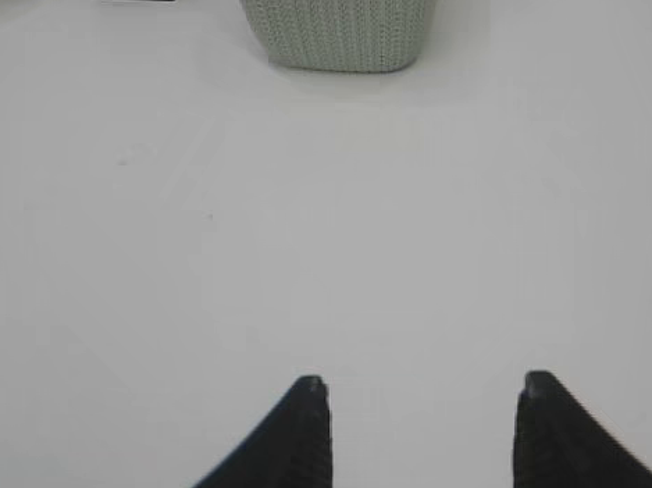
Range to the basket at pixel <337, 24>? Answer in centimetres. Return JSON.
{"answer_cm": 48.2}
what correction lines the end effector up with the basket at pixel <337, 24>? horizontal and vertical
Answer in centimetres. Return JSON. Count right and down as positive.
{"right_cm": -5.1, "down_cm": -1.9}
